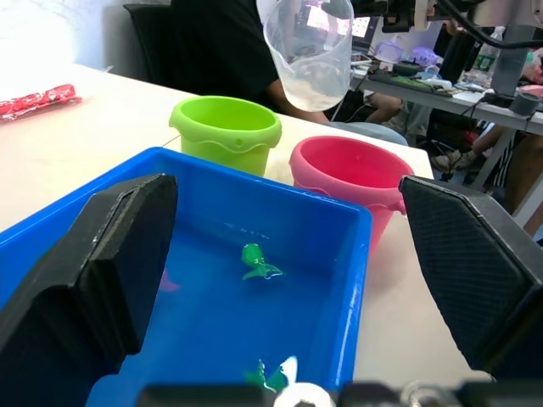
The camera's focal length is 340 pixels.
how far away is the spot at pixel (81, 64) from the camera in this shot
0.803 metres
The spot at pixel (77, 19) is how far from the camera?
0.772 metres
Please verify whether the lens is less than 0.7 metres from the spot at pixel (212, 49). True or false?
false
please estimate depth for the spot at pixel (212, 115)
0.394 metres
How far from the camera would you say the spot at pixel (92, 92) is?
0.626 metres
Where along the depth axis is the spot at pixel (220, 112), counting from the camera?
0.396 metres
Any idea how far the spot at pixel (92, 92) is from the spot at pixel (220, 112)?
0.373 metres
The spot at pixel (500, 349) is less than 0.11 metres from camera, true? True or false?
true
